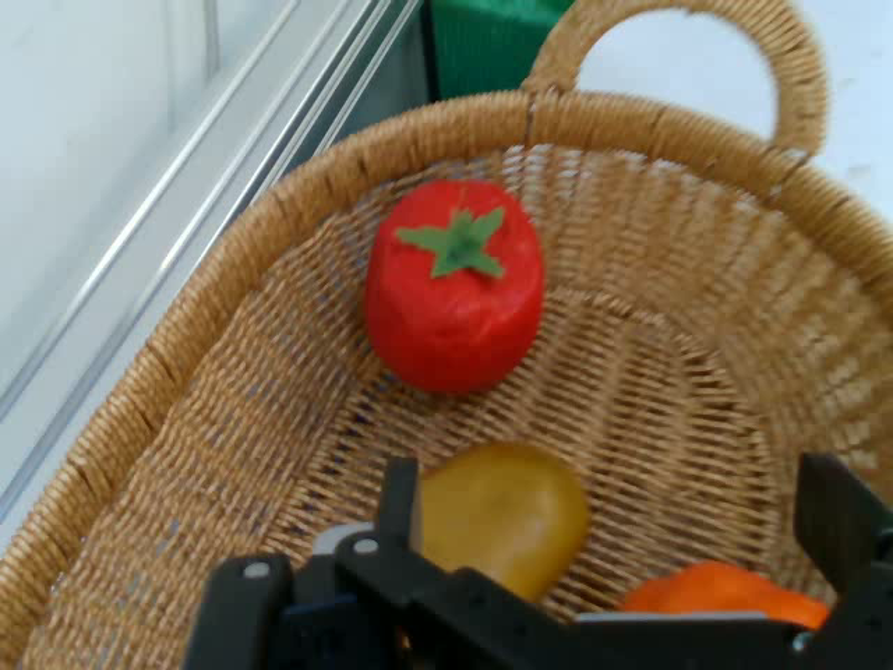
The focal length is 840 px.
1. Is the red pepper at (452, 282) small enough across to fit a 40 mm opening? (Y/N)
N.
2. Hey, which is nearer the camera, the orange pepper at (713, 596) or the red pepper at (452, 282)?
The orange pepper.
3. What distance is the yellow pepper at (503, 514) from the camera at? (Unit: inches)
Around 10.0 in.
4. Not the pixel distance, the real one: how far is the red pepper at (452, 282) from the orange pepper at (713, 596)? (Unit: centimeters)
Around 12.5 cm.
